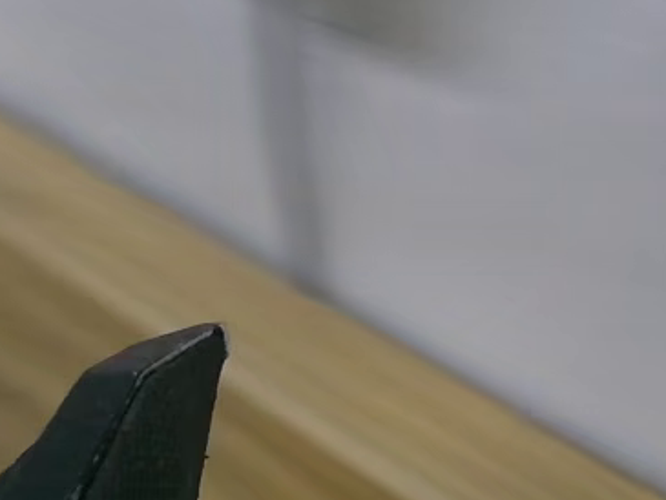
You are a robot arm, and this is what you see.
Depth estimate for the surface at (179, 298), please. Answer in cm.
About 30.7 centimeters.

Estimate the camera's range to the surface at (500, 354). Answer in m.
About 0.272 meters.

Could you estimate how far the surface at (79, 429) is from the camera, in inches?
About 2.8 inches.

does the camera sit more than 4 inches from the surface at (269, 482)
Yes.

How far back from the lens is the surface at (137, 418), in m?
About 0.076 meters.

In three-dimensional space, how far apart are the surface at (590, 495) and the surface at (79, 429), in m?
About 0.219 meters.

